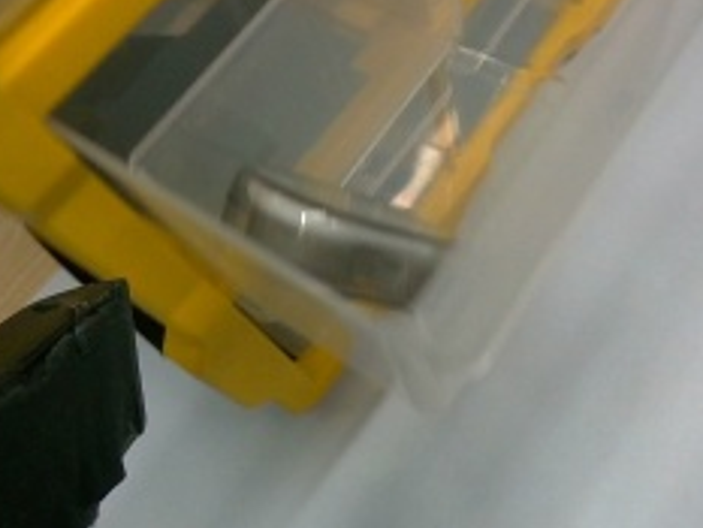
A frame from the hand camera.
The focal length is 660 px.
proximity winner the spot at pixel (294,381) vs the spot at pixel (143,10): the spot at pixel (143,10)
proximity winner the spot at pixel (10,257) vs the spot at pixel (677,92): the spot at pixel (677,92)
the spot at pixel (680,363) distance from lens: 11.0 in
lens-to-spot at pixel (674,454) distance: 10.4 in
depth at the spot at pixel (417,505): 11.0 in
